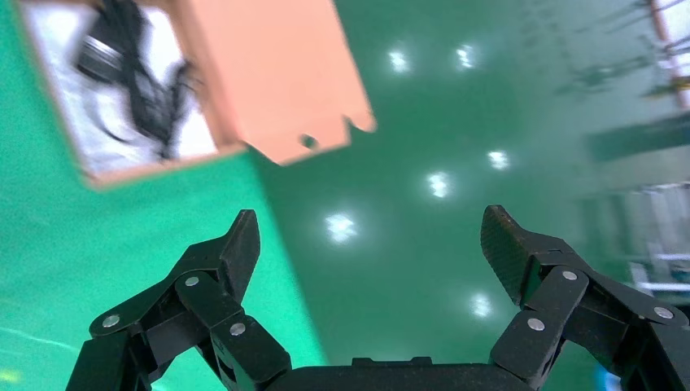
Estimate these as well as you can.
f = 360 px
Input: What is the distance between the spot at pixel (35, 286) and the box @ (155, 171), measured point to point?
Output: about 16.5 centimetres
Input: Depth to the box @ (155, 171), please.
Output: about 43.4 centimetres
Input: Next, the distance between the spot at pixel (37, 80) and the spot at pixel (424, 272).
Output: about 63.9 centimetres
Input: How far off is the spot at pixel (35, 286) from whoever took this picture?
Output: about 34.9 centimetres
Input: Tell me how far into the scene the spot at pixel (158, 51) sits, measured from the camera.
Output: about 46.2 centimetres
